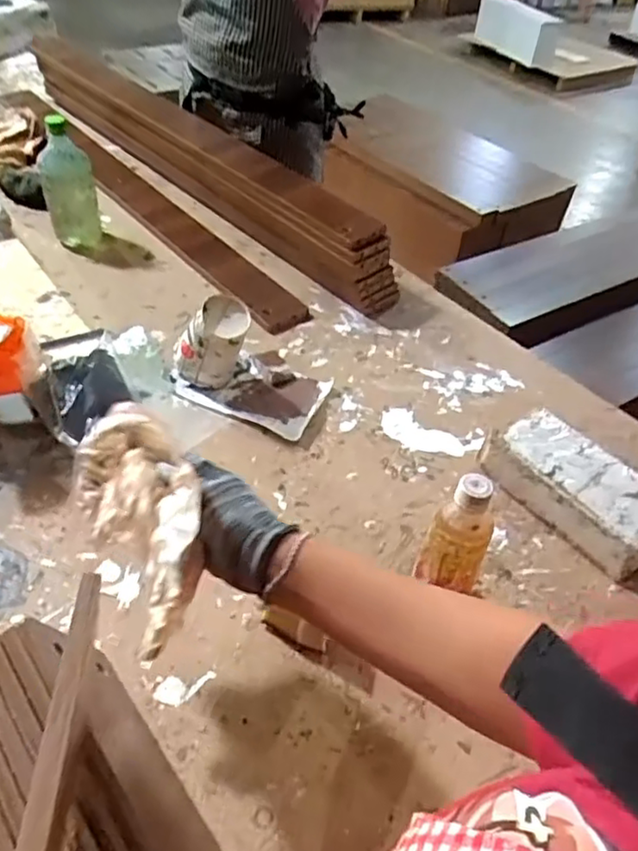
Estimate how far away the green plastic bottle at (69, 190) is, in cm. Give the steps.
Opposite edges: (52, 113), (82, 249)
Actual span ≈ 22.5 cm
Span in the image = √((82 - 52)² + (249 - 113)²) = 139 px
Focal length ≈ 650 px
Distance = focal length × actual span / span in the image = 650 × 22.5 / 139 = 105.2 cm
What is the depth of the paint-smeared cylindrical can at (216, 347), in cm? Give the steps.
Opposite edges: (226, 295), (196, 386)
Actual span ≈ 12.5 cm
Span in the image = √((226 - 196)² + (386 - 295)²) = 96 px
Distance = focal length × actual span / span in the image = 650 × 12.5 / 96 = 84.6 cm
